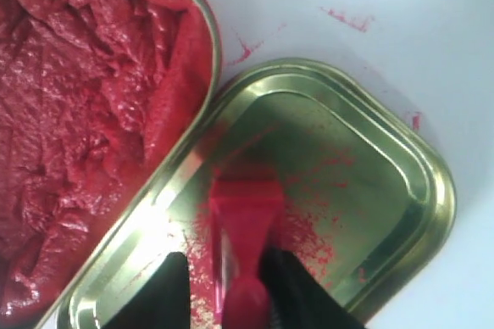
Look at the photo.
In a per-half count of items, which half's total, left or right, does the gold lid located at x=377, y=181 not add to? left
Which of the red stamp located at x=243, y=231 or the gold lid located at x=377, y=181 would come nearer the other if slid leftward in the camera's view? the gold lid
